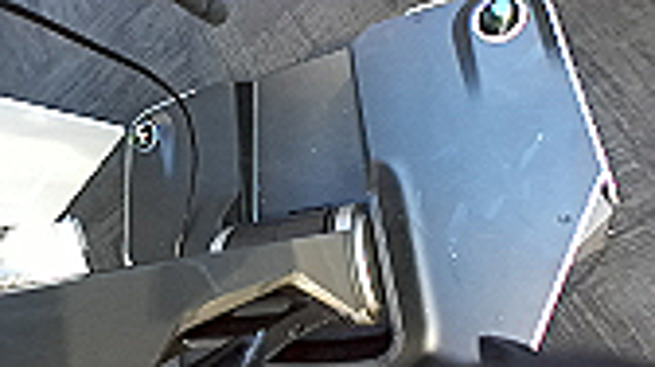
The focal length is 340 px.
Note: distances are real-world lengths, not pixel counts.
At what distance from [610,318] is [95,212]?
112.9cm

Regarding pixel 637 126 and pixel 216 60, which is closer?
pixel 637 126

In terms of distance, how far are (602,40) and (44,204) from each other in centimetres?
118.8

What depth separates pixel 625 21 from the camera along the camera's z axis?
0.55m

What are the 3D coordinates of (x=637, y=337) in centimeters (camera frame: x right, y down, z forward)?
(47.5, 22.5, 50.1)

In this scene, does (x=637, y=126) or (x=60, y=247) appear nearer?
(x=637, y=126)

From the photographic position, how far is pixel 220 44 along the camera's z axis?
0.83 meters

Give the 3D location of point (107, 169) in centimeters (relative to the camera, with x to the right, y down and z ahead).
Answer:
(-55.7, -4.4, 89.5)

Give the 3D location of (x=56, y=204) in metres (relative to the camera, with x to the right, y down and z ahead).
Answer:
(-0.648, 0.045, 0.837)

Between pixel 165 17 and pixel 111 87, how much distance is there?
240 millimetres

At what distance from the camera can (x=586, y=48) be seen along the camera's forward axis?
22.39 inches

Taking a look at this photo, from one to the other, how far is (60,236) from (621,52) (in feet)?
4.28

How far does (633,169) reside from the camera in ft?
1.71

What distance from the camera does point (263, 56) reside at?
0.79 meters

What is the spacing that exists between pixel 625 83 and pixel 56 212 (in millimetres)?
1229

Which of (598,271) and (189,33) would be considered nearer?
(598,271)

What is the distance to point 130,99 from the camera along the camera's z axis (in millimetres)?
891

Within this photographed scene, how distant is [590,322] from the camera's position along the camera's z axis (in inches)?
20.58

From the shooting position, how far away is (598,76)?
1.834ft

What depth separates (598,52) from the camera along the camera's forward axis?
1.846ft

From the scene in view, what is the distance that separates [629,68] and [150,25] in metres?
1.05
